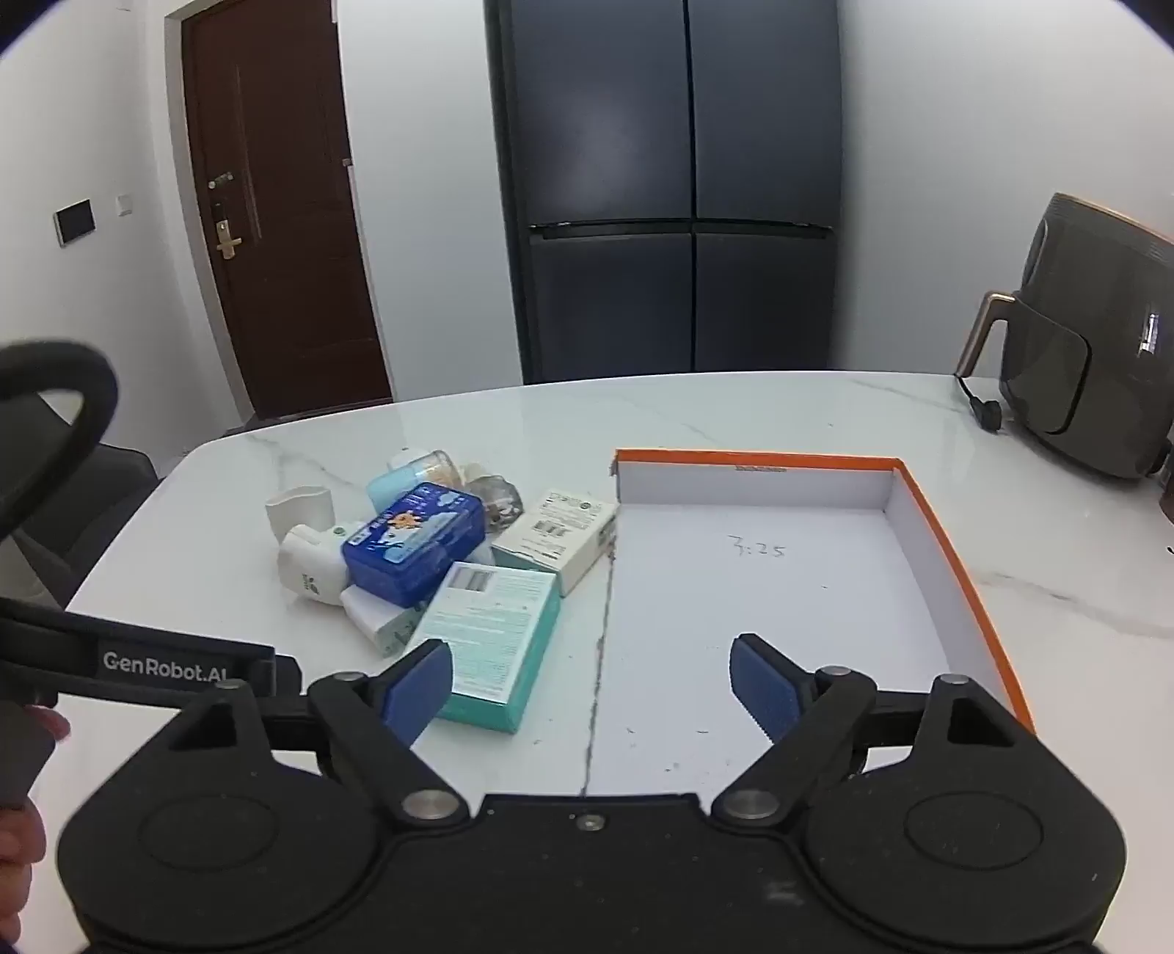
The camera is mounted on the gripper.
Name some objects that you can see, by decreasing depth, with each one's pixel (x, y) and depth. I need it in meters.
- brown wooden door: [268, 134]; 1.516 m
- black refrigerator: [671, 169]; 1.100 m
- light blue bottle: [436, 467]; 0.415 m
- white tray with orange rim: [828, 560]; 0.364 m
- blue box: [401, 556]; 0.312 m
- teal and white box: [497, 624]; 0.302 m

